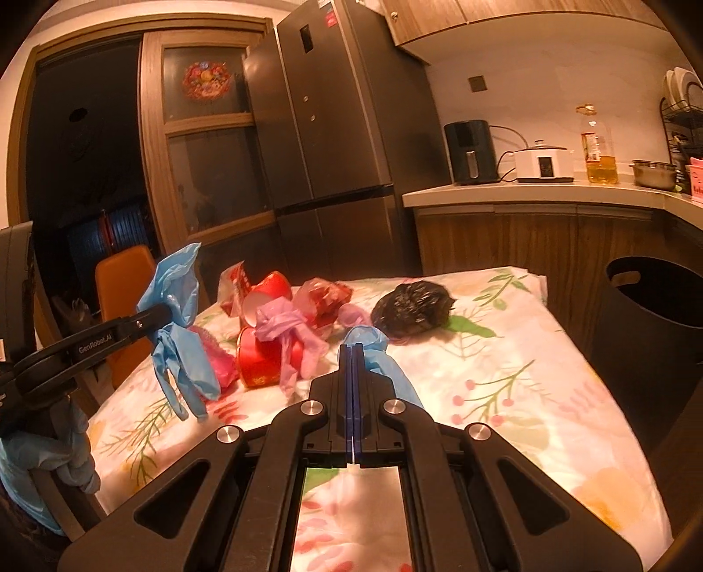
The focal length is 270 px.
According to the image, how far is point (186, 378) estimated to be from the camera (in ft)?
0.581

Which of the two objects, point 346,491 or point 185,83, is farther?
point 185,83

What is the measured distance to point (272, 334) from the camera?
0.281 m

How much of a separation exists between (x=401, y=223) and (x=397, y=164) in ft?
0.753

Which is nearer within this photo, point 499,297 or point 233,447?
point 233,447

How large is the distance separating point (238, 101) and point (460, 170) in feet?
4.067

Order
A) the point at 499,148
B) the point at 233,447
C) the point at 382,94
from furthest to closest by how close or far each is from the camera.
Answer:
the point at 499,148
the point at 382,94
the point at 233,447

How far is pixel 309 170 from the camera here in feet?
3.499

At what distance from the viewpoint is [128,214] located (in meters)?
3.149

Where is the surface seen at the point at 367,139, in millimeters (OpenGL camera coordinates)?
(59, 510, -839)

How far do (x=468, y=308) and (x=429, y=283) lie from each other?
10.9 cm

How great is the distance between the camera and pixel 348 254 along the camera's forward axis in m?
1.125

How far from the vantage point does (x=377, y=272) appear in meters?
1.062

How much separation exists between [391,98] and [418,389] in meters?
1.069

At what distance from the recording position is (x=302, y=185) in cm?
113.4

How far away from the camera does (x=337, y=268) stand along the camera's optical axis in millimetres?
1208

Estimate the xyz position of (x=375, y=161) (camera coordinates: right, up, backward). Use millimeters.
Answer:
(85, 432, -860)

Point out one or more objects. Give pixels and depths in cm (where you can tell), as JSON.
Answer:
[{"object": "red paper cup", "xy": [264, 361], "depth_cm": 29.2}, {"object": "black bin", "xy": [655, 317]}, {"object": "purple glove", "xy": [286, 335], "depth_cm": 29.4}, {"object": "crumpled black bag", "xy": [411, 308], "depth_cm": 32.3}]
